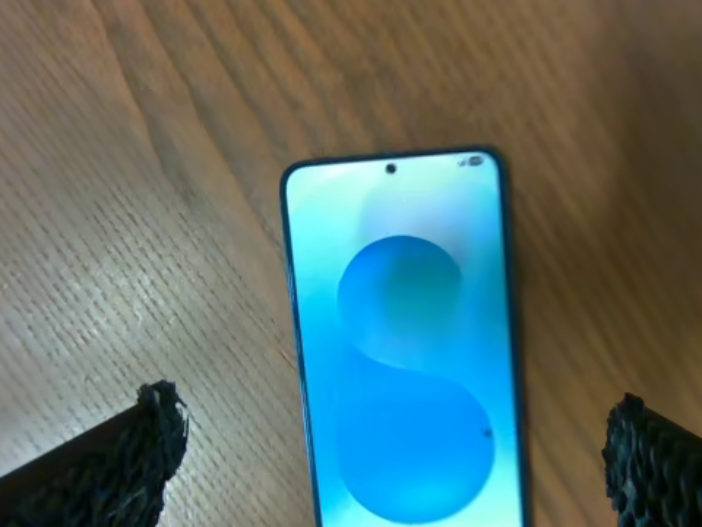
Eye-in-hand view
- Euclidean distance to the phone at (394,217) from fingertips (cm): 8
